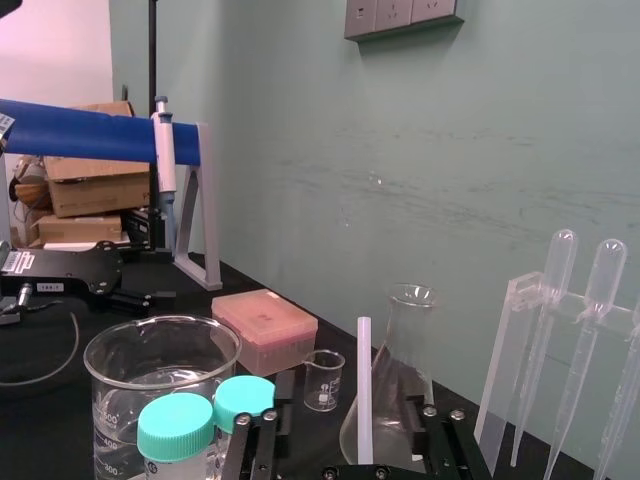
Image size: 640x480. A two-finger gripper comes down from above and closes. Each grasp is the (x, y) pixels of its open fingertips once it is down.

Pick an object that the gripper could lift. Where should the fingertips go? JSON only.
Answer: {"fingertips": [[292, 379], [351, 386]]}

